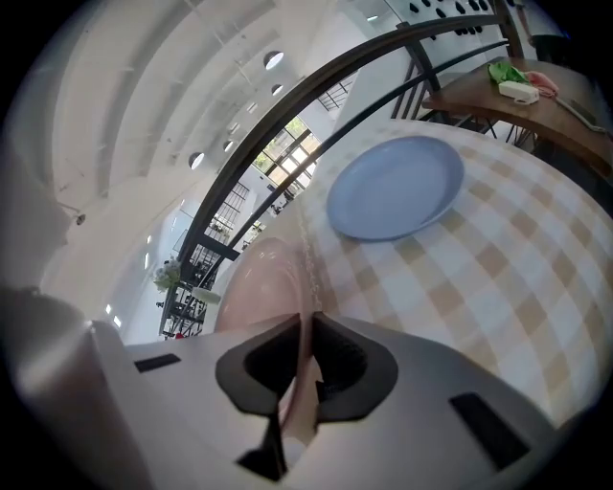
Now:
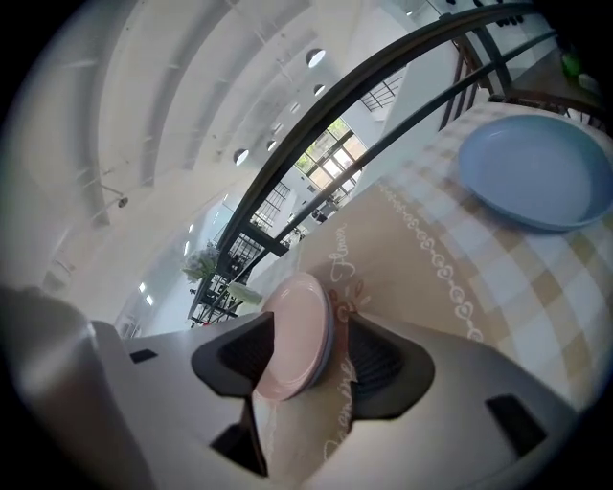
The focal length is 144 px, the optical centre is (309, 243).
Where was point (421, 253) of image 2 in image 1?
[301, 255]
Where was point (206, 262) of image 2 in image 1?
[171, 273]
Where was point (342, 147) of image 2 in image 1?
[300, 146]
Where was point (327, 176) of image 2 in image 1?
[285, 174]
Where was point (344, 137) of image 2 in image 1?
[302, 136]
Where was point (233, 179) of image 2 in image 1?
[189, 183]
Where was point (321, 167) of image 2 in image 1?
[280, 166]
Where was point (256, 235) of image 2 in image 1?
[212, 244]
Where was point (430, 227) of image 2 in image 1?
[310, 237]
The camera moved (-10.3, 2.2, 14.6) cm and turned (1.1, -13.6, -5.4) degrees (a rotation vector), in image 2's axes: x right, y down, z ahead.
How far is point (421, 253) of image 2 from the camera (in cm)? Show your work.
Match in image 1: (301, 255)
Lens distortion: too large to triangulate
Estimated depth ≈ 17.6 cm
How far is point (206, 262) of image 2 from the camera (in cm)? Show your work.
Match in image 1: (171, 273)
Lens distortion: too large to triangulate
Estimated depth ≈ 43.1 cm
